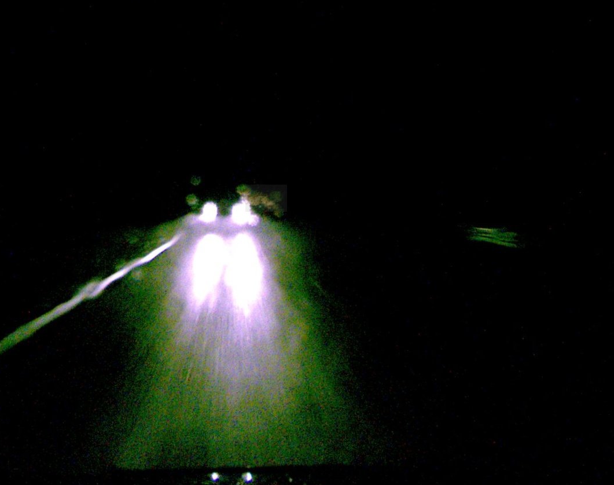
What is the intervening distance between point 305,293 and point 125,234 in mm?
10459

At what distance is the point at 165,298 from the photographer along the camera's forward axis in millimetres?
8769

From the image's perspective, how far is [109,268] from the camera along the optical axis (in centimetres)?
1109

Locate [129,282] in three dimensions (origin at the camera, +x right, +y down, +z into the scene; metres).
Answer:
(-3.60, 0.83, 10.45)

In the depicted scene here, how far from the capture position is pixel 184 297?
884cm

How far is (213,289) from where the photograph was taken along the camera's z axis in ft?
31.0

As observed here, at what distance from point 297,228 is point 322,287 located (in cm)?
1577

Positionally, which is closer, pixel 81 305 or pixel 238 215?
pixel 81 305

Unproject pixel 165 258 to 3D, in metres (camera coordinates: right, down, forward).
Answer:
(-3.94, 0.46, 14.40)

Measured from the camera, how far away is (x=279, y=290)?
9768 millimetres

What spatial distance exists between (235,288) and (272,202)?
5565 cm

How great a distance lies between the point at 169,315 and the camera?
751 centimetres

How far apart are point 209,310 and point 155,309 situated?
32.4 inches

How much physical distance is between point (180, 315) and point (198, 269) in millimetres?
4620

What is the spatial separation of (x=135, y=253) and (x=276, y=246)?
522 centimetres

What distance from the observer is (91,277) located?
32.0 feet

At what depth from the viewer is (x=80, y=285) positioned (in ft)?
29.7

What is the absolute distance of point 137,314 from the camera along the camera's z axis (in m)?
7.52

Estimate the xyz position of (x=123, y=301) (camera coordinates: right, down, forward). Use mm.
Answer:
(-3010, 991, 8449)
